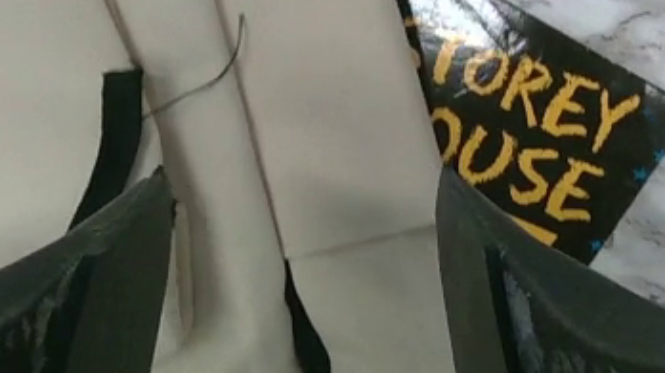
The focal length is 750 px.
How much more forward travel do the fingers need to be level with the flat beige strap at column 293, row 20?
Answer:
About 5.9 centimeters.
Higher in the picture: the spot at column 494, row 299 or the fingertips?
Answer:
The fingertips.
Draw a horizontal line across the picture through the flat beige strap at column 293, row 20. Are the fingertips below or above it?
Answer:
Below.
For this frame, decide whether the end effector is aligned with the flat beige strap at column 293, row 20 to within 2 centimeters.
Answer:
yes
